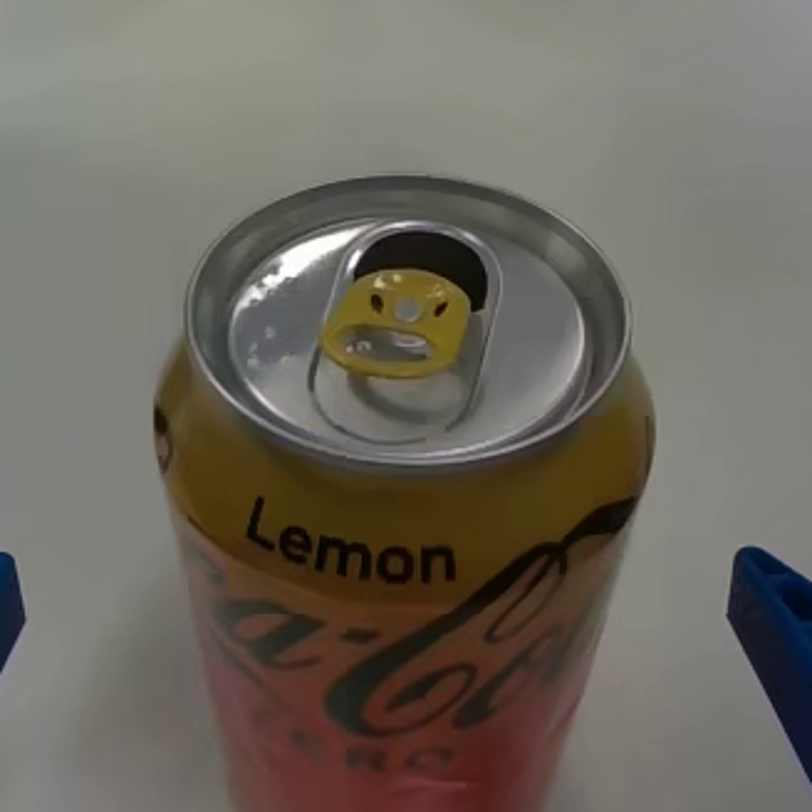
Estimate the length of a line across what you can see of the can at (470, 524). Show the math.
Physical span ≈ 5.9 cm
Endpoints: (191, 586), (641, 487)
Span in the image = √((641 − 191)² + (586 − 487)²) = 461 px
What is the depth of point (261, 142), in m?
0.383
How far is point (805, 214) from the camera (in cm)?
35.4
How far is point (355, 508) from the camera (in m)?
0.106
